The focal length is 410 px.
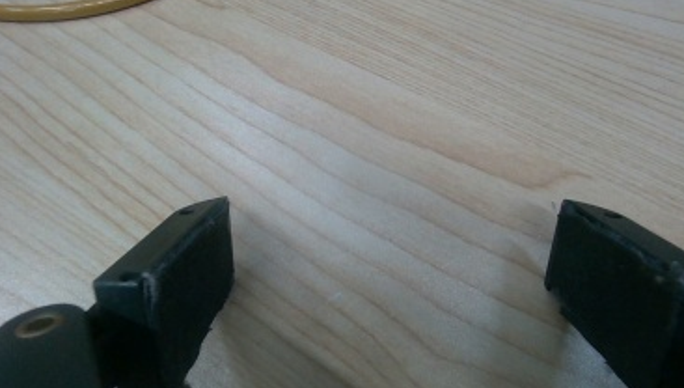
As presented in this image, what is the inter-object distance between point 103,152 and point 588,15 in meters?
0.171

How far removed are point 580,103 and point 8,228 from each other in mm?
170

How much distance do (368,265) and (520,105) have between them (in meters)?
0.072

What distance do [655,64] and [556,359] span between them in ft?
0.356

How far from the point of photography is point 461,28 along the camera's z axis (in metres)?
0.145

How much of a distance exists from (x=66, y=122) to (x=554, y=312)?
14.9 centimetres

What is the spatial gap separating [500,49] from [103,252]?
13.8 cm

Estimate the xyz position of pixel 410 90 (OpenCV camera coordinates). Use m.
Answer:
(0.022, -0.033, 0.131)

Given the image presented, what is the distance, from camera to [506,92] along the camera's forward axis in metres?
0.130

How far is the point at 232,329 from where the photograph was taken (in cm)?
9.5

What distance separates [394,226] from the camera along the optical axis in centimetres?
10.8

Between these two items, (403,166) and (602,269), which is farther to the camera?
(403,166)

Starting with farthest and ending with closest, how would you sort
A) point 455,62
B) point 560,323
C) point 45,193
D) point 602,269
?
point 455,62
point 45,193
point 560,323
point 602,269

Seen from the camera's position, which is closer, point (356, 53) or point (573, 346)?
point (573, 346)

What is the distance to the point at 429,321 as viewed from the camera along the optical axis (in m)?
0.095

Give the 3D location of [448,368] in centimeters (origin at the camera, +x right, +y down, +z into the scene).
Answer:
(2.4, 3.9, 9.0)

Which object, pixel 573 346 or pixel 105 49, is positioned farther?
pixel 105 49

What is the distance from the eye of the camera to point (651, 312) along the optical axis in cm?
6.2

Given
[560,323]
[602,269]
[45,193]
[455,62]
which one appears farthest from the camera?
[455,62]

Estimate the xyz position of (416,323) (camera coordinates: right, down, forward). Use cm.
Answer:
(1.8, 3.1, 9.5)

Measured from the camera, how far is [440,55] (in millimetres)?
138

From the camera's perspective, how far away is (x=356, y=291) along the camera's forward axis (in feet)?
0.325

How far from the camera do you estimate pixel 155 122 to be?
0.415 ft
